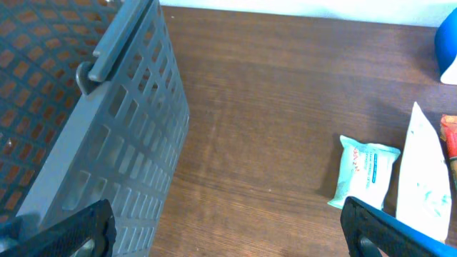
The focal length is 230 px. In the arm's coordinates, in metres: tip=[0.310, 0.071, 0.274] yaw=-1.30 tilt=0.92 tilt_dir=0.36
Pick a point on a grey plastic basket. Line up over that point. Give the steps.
Grey plastic basket: at (110, 161)
Spot straight below the gripper: (250, 234)
Error right in the image ≈ -0.099 m
Error up in the image ≈ 0.044 m
Image right, in the arm's axes = (cos(yaw), sin(yaw)) = (cos(-1.30), sin(-1.30)) = (0.267, -0.964)
Image up, in the arm's axes = (-sin(yaw), cos(yaw)) = (0.964, 0.267)
Move = error right × image right + error up × image up = -0.099 × (0.267, -0.964) + 0.044 × (0.964, 0.267) = (0.016, 0.107) m
New position = tip + move = (0.310, 0.071) + (0.016, 0.107) = (0.326, 0.178) m
Length of the move = √(0.016² + 0.107²) = 0.108 m
Already lined up (within 0.02 m)? 0.108 ≥ 0.02, so no
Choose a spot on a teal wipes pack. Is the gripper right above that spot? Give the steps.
Teal wipes pack: at (368, 159)
Spot straight below the gripper: (250, 234)
Error right in the image ≈ 0.179 m
Error up in the image ≈ 0.098 m
Image right, in the arm's axes = (cos(yaw), sin(yaw)) = (cos(-1.30), sin(-1.30)) = (0.267, -0.964)
Image up, in the arm's axes = (-sin(yaw), cos(yaw)) = (0.964, 0.267)
Move = error right × image right + error up × image up = 0.179 × (0.267, -0.964) + 0.098 × (0.964, 0.267) = (0.142, -0.146) m
New position = tip + move = (0.310, 0.071) + (0.142, -0.146) = (0.452, -0.075) m
Length of the move = √(0.142² + (-0.146)²) = 0.204 m
Lined up (within 0.02 m)? 0.204 ≥ 0.02, so no
